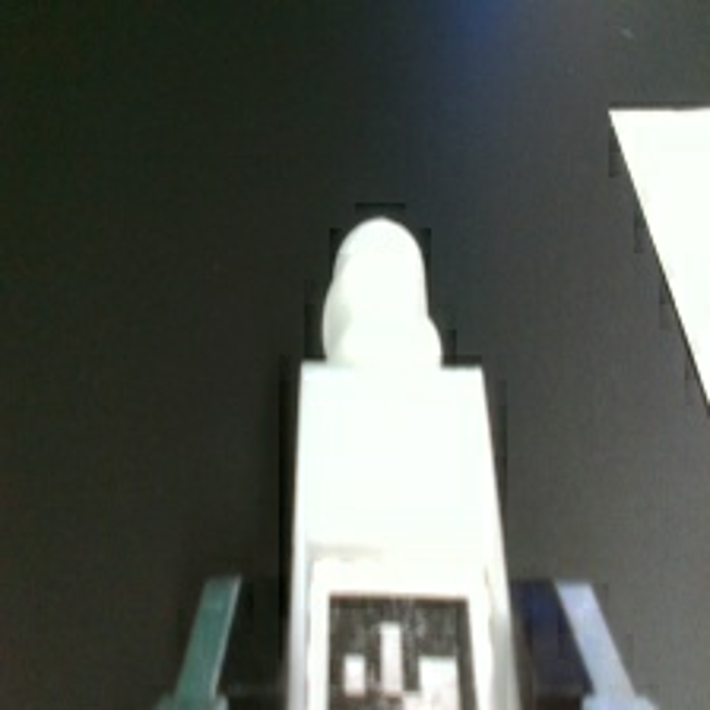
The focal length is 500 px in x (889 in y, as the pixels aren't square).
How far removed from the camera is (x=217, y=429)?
4.37 inches

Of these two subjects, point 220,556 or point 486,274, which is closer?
point 220,556

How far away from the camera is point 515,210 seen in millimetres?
144

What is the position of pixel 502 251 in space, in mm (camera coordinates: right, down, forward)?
(39, -15, 138)

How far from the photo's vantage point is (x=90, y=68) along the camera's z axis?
0.152 metres

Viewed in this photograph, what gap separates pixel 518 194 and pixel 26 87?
145mm

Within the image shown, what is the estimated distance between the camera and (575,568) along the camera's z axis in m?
0.106

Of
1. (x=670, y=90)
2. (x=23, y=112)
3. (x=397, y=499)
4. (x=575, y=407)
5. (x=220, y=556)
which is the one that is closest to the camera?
(x=397, y=499)

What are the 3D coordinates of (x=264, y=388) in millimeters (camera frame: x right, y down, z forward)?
(-22, 5, 116)

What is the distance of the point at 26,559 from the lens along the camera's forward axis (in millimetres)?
97

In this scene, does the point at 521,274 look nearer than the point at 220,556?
No

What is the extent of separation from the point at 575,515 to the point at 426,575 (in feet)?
0.202

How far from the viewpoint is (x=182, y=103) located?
0.490 feet

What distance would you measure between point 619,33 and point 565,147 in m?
0.050

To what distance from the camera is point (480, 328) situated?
0.419 feet

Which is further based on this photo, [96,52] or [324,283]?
[96,52]

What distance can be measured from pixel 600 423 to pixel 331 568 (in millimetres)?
84

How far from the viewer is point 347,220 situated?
13.7cm

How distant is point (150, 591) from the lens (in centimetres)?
9.7

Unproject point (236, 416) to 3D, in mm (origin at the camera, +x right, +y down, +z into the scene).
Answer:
(-28, 9, 113)

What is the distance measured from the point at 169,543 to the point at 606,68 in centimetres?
16.3

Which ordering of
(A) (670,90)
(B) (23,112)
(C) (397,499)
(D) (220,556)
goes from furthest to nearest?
1. (A) (670,90)
2. (B) (23,112)
3. (D) (220,556)
4. (C) (397,499)
